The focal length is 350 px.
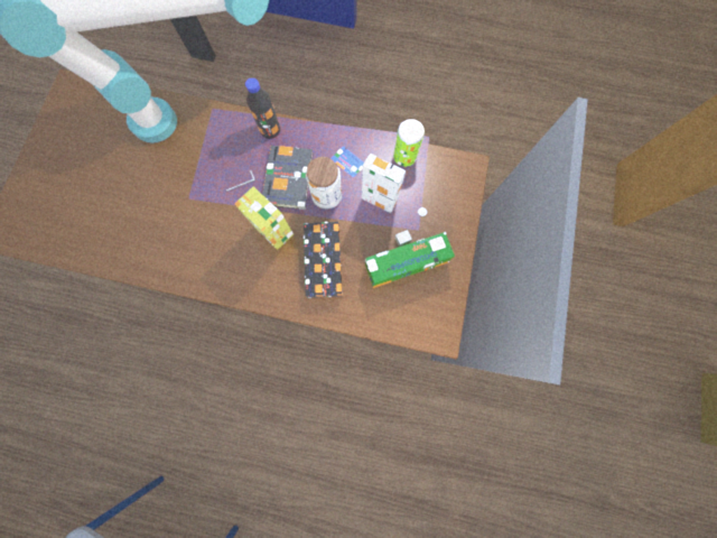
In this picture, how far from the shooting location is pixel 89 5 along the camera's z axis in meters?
0.65

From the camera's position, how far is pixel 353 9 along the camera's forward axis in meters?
1.88

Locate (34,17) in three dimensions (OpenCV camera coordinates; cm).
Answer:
(-56.9, -44.1, 61.5)

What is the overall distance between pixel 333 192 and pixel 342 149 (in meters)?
0.20

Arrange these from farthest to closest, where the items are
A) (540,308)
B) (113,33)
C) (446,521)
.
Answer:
1. (113,33)
2. (446,521)
3. (540,308)

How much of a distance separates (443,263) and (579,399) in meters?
1.18

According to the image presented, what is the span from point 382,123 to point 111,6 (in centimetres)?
137.5

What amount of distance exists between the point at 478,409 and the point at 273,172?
1324 millimetres

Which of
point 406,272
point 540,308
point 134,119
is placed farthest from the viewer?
point 134,119

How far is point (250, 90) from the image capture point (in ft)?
2.72

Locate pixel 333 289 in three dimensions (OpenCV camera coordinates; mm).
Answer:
(-62, 51, 865)

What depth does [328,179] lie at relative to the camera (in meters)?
0.82

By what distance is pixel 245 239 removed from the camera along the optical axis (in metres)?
0.93

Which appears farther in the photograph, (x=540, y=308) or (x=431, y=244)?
(x=431, y=244)

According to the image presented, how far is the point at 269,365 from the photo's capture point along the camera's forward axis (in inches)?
62.93

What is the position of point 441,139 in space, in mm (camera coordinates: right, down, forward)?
(441, -684, 1850)

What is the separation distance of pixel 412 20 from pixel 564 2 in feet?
2.95

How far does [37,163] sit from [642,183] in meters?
2.29

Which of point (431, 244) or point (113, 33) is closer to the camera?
point (431, 244)

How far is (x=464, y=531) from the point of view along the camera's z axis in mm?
1459

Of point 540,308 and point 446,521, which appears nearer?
point 540,308

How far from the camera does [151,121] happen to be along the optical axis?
0.95 metres

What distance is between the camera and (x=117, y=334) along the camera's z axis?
1625mm
